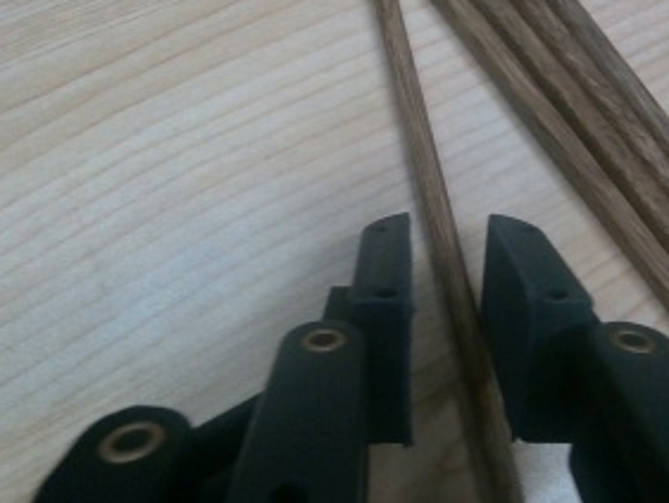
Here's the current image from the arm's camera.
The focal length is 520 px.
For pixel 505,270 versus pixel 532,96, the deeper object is pixel 532,96.
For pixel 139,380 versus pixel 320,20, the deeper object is pixel 320,20.
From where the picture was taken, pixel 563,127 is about 11.5 centimetres away.
